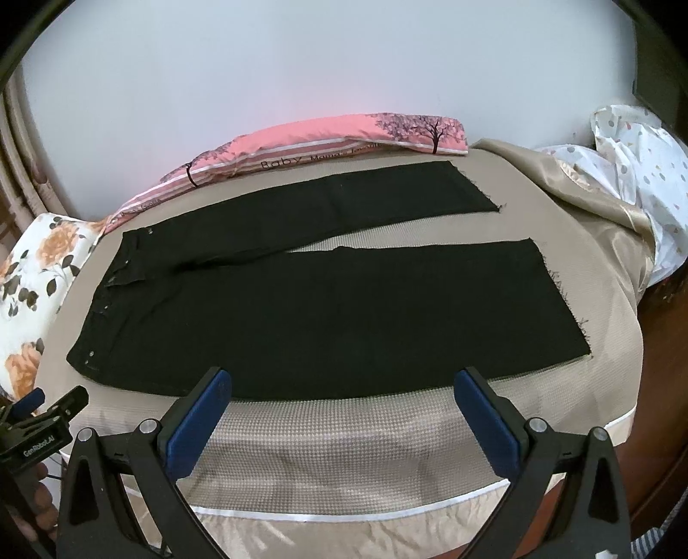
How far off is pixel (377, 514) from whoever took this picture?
Depth: 15 cm.

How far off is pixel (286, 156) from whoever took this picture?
Depth: 52 cm.

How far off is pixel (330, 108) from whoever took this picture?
Depth: 59 cm.

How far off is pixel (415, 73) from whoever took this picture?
Depth: 50 cm.

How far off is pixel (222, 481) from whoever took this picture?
Depth: 18 cm.

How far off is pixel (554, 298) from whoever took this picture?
Depth: 25 cm.

